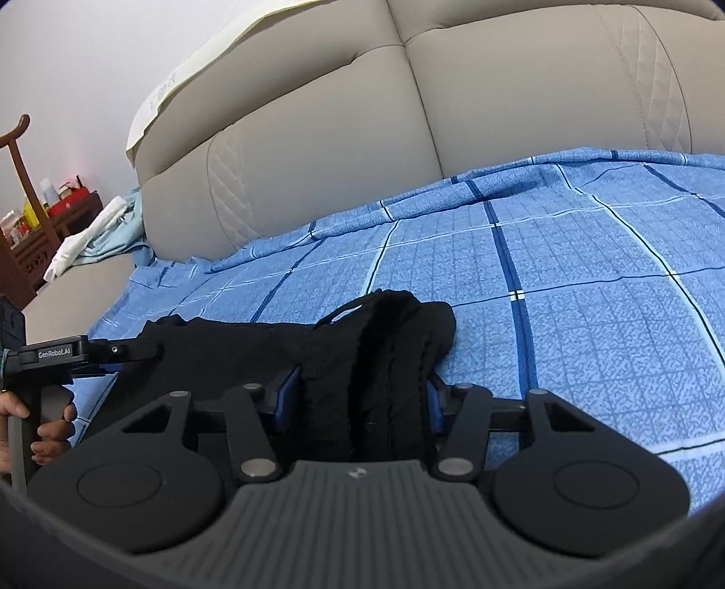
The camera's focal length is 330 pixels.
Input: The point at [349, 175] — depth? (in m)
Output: 0.450 meters
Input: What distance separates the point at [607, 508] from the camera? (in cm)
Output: 3.6 centimeters
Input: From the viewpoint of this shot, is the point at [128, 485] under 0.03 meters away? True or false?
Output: False
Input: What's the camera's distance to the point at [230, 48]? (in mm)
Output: 456 millimeters
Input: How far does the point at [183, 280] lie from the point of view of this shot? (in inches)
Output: 22.3 inches
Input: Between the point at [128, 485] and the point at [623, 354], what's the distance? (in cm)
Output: 17.8 centimeters
